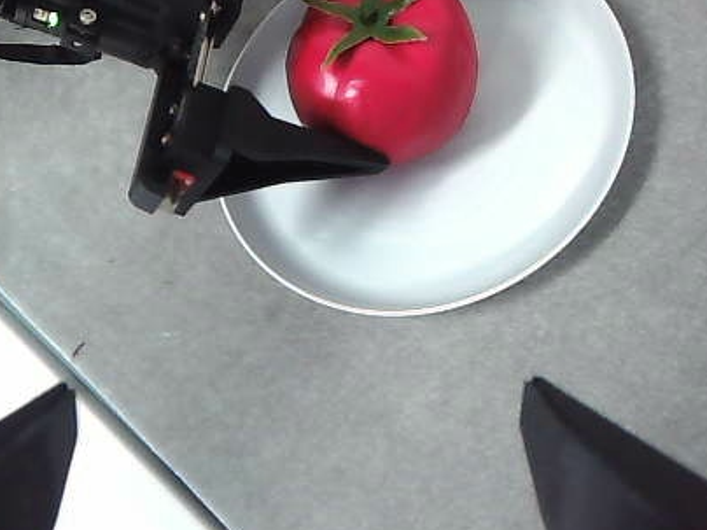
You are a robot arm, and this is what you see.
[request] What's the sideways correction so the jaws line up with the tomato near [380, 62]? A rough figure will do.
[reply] Something like 3 centimeters to the right.
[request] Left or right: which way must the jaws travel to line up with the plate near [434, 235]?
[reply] Right, judging by the image.
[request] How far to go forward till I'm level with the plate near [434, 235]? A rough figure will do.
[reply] Close to 21 centimeters.
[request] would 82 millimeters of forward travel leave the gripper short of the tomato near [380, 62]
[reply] Yes
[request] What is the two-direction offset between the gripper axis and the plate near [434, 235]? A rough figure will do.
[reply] Move 6 centimeters to the right and 6 centimeters down.
